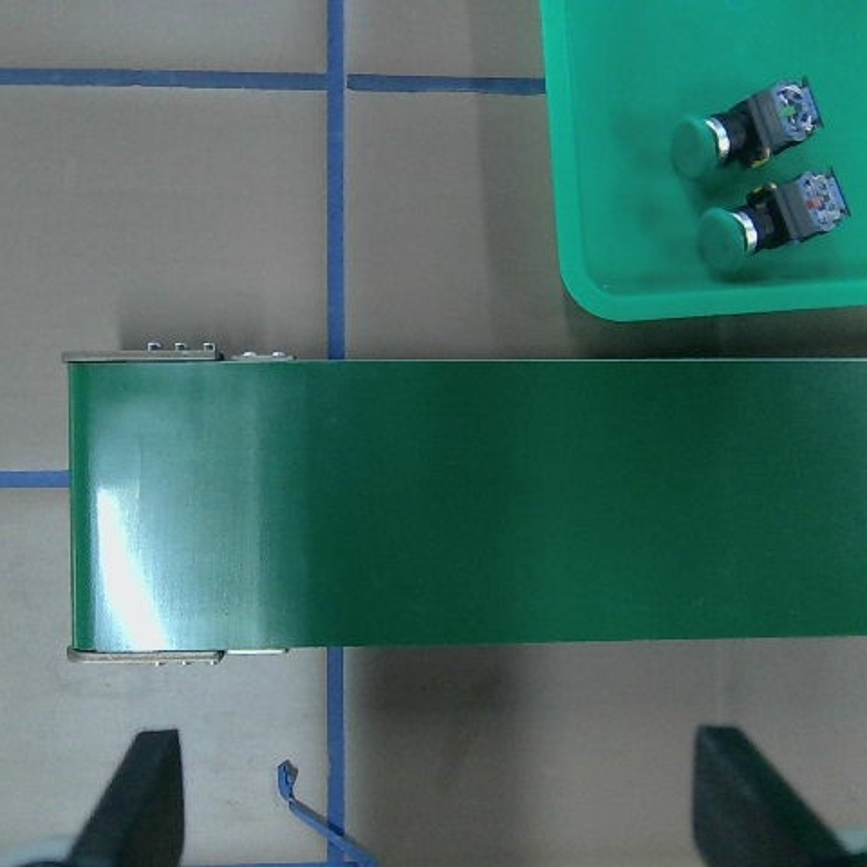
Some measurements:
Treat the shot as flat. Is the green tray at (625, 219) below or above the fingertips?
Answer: above
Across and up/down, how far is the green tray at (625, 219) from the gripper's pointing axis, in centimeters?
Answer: 14.0 centimeters to the right; 15.3 centimeters up
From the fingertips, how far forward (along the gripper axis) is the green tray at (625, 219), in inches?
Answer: 14.5 inches
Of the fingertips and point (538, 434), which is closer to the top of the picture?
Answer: point (538, 434)
